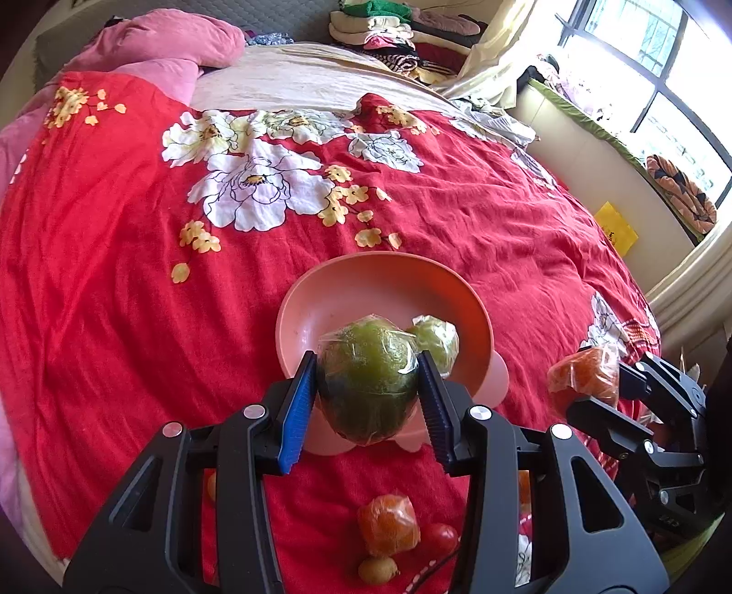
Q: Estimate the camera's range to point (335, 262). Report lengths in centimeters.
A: I'd estimate 20.3 cm.
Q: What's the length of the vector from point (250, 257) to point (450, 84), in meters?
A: That's roughly 1.655 m.
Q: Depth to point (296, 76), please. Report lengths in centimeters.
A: 59.5 cm, roughly.
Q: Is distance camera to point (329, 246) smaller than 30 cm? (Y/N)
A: Y
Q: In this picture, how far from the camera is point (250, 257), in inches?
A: That's 8.1 in.
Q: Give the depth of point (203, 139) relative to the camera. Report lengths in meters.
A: 0.289 m from the camera.
